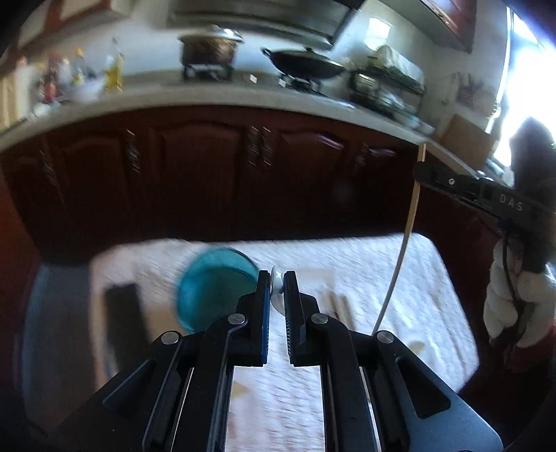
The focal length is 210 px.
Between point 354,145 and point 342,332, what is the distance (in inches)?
32.10

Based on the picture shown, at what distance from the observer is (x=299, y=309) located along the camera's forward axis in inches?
3.54

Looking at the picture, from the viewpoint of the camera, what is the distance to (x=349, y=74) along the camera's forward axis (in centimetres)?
101.0

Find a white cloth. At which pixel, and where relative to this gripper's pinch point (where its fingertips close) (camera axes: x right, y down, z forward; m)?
[402, 279], offset (0.318, 0.095, 0.326)

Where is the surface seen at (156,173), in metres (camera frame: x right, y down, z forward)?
(-0.386, -0.176, 0.607)

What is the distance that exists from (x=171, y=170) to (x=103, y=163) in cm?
24.8

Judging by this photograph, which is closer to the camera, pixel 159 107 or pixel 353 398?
pixel 353 398

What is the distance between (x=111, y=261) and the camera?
31.5cm

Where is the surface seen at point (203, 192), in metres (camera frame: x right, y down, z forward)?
(-0.250, -0.124, 0.711)

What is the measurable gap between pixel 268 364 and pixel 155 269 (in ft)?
0.811

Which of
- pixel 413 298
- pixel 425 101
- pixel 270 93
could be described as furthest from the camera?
pixel 425 101

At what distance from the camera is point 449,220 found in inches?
28.83

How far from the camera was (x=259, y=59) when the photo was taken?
86.0 cm

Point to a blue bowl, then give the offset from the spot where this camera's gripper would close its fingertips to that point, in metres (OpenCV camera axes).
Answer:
[212,292], offset (-0.083, 0.050, 0.135)

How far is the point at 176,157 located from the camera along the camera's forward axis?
59.6cm

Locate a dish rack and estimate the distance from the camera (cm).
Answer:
(386, 87), 92.7 cm

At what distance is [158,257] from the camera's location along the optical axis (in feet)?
1.115

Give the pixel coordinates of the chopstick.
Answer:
(408, 229)

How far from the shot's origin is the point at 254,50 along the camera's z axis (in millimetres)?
816

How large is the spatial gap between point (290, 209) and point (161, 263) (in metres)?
0.616

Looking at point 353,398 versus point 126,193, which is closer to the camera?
point 353,398

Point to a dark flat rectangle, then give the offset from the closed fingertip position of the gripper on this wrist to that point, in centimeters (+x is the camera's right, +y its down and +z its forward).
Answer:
(122, 320), offset (-25.5, 11.9, 13.4)

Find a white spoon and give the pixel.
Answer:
(278, 290)
